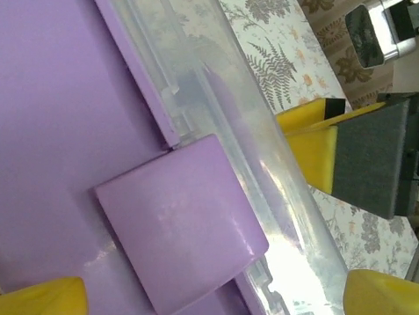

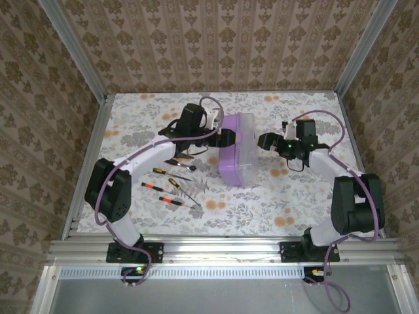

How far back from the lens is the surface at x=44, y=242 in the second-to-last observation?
9.6cm

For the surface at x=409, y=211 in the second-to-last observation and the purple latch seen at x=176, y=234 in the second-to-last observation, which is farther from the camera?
the surface at x=409, y=211 in the second-to-last observation

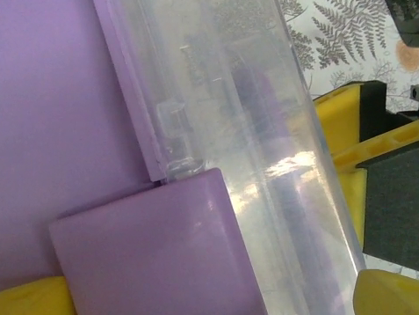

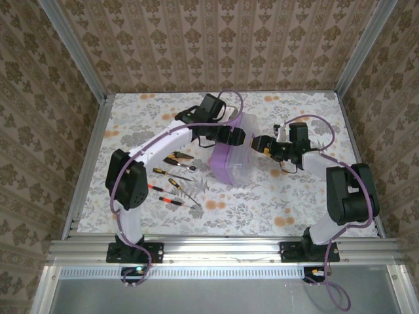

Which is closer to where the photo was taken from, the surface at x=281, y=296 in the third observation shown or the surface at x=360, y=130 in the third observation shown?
the surface at x=281, y=296 in the third observation shown

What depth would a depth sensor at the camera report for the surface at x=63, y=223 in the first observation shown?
9.9cm

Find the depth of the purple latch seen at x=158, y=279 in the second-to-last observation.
8.8cm

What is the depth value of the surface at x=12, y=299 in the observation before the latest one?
7.6cm

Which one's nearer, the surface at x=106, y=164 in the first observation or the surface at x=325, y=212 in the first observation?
the surface at x=106, y=164 in the first observation

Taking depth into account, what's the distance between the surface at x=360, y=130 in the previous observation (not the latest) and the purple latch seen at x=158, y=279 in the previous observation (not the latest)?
18.6cm

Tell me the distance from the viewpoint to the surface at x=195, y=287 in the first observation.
10.1cm

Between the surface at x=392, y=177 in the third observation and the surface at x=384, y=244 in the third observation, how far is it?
2.8cm

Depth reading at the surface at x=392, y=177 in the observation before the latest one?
12.2cm

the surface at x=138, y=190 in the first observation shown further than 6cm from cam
yes

